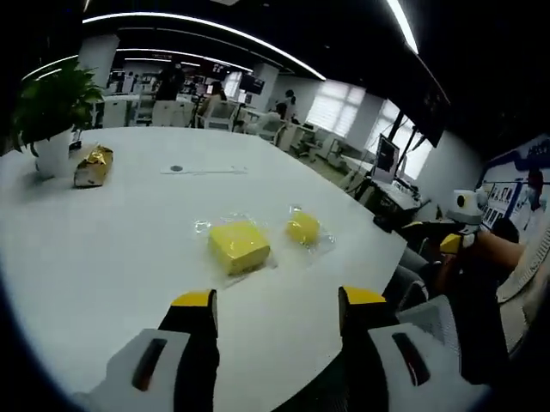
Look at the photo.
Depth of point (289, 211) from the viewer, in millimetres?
506 millimetres
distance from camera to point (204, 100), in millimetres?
2424 millimetres
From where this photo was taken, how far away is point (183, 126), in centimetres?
258.2 centimetres
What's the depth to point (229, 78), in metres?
5.110 metres
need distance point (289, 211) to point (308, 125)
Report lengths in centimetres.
495.7 centimetres
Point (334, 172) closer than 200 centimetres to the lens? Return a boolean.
false
